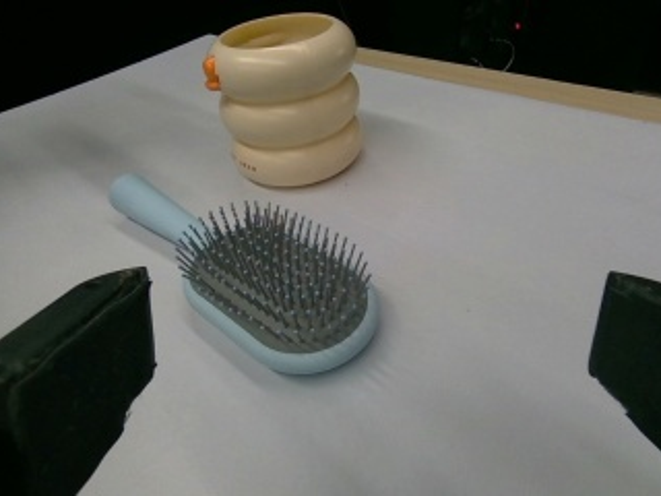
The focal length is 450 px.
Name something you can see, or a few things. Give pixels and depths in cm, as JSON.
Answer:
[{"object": "bristles", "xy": [275, 271], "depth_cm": 22.0}]

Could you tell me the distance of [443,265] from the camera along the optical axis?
0.252 m

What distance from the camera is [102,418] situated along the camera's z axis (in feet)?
0.224

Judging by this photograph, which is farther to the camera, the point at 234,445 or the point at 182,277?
the point at 182,277

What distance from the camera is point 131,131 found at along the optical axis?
450mm

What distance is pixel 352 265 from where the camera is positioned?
26.0cm

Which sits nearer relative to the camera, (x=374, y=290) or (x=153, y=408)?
(x=153, y=408)

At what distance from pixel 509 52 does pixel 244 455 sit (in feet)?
5.667

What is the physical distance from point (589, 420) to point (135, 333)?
0.177 m

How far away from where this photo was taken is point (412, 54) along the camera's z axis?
1.493 m

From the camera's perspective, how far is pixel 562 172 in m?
0.307

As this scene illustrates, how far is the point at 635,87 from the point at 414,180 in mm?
1322

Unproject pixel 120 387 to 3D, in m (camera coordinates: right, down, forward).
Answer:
(-0.034, 0.023, 0.073)

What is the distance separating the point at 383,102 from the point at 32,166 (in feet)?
1.107

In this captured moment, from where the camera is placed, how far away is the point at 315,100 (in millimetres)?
290

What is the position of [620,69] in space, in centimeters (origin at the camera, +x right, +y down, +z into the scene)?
(82.9, -51.1, 128.2)

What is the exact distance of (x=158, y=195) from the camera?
301 millimetres

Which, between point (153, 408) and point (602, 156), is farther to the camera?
point (602, 156)
